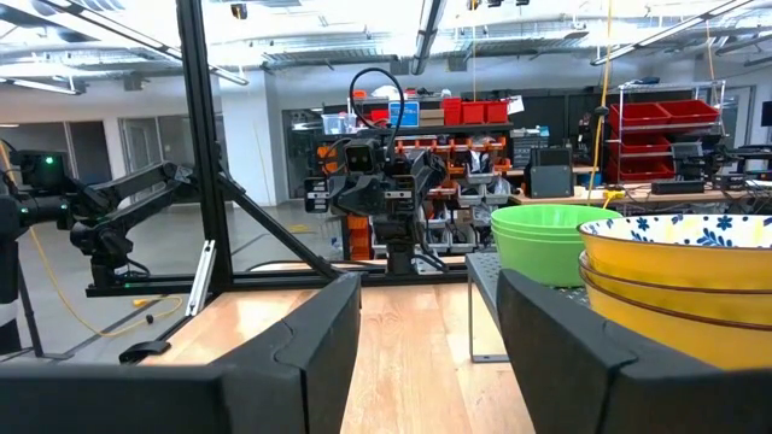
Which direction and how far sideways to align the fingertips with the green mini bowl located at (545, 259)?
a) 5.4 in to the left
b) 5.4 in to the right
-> b) 5.4 in to the right
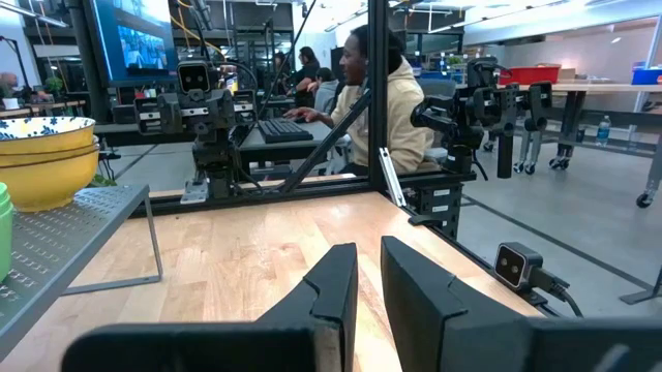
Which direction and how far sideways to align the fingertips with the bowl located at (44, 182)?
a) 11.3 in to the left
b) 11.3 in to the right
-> a) 11.3 in to the left
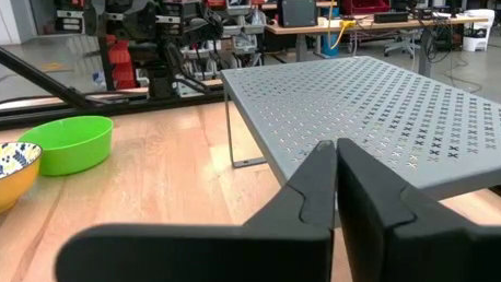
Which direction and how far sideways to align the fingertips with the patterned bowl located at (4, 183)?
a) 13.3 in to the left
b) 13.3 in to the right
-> a) 13.3 in to the left
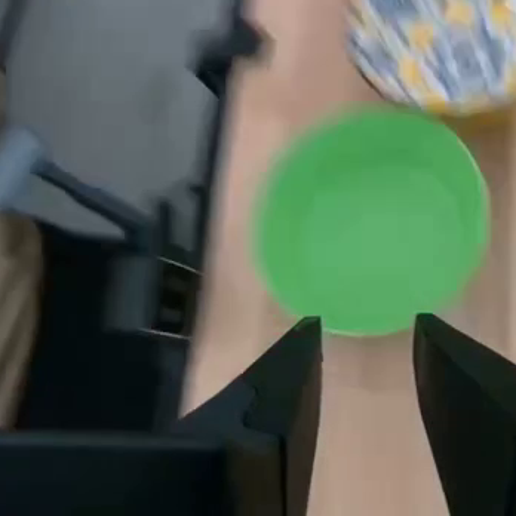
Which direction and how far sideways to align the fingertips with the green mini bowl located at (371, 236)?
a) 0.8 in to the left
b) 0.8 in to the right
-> b) 0.8 in to the right
